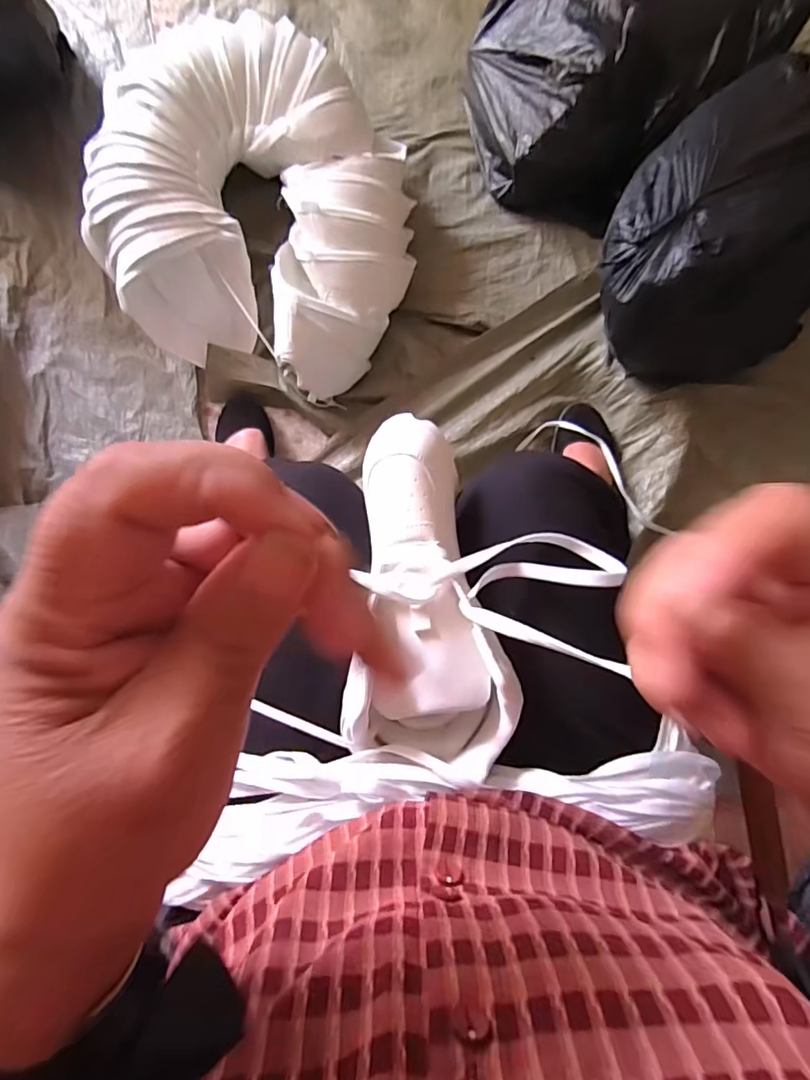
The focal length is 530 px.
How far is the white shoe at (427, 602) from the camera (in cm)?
34.9
